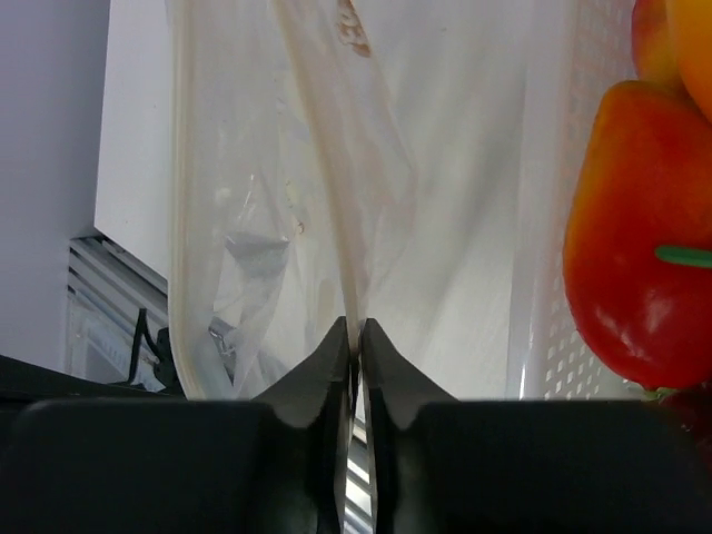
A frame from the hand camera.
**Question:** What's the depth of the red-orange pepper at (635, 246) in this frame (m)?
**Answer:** 0.147 metres

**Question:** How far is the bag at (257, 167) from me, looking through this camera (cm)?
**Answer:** 37.2 centimetres

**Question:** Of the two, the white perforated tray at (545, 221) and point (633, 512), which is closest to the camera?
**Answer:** Point (633, 512)

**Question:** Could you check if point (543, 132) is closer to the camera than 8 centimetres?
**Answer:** No

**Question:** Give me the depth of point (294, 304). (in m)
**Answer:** 0.382 metres

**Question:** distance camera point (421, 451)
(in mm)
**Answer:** 44 millimetres

